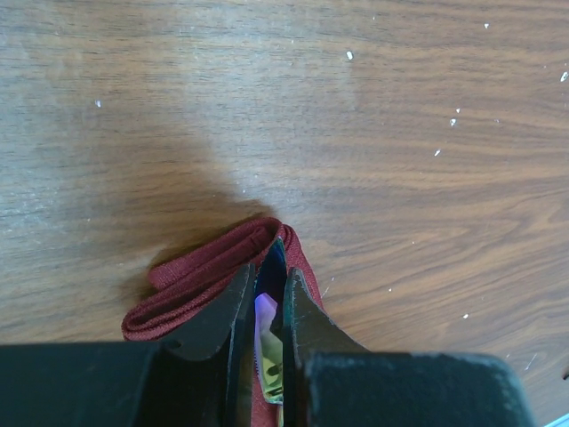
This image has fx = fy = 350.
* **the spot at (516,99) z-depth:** 21.9 cm
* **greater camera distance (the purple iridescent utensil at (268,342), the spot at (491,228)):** the spot at (491,228)
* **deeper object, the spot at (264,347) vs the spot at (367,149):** the spot at (367,149)
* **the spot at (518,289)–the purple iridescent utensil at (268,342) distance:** 29.3 cm
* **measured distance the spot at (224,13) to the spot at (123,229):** 10.0 cm
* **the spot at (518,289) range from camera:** 31.8 cm
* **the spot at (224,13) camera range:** 13.6 cm
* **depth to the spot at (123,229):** 15.3 cm
